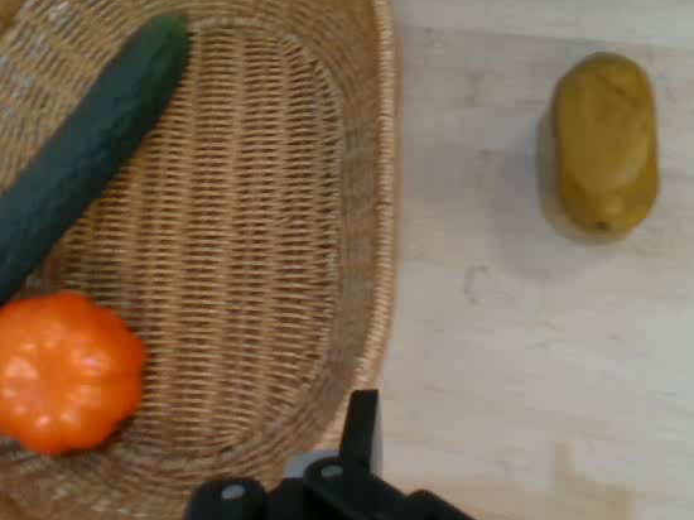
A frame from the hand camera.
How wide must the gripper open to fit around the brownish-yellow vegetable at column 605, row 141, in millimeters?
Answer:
48 mm
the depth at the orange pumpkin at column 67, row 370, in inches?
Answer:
15 in
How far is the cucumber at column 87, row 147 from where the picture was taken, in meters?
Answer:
0.41 m
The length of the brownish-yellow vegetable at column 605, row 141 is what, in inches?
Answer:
4 in
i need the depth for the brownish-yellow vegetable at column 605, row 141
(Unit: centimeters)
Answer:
36 cm
